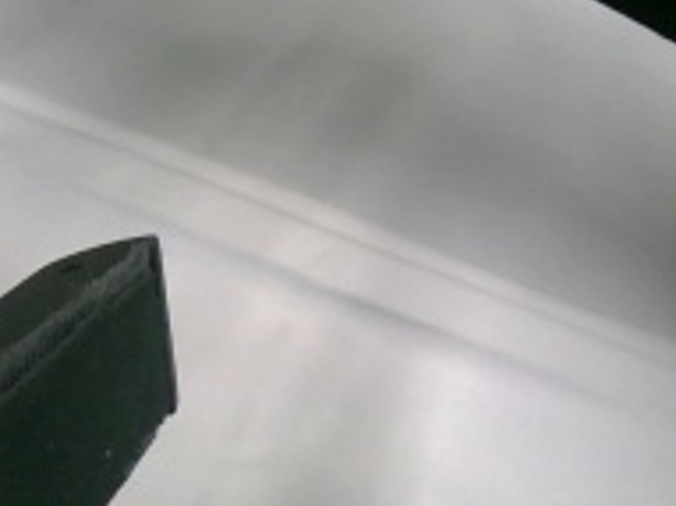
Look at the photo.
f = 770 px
What's the depth to the white cloth near (348, 461) (centimeters)? Return JSON.
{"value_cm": 19.0}
What's the depth to the spot at pixel (500, 1) (centimeters)? Return JSON.
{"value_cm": 32.4}
What's the depth to the spot at pixel (412, 475) (centimeters)? Return JSON.
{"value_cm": 19.2}
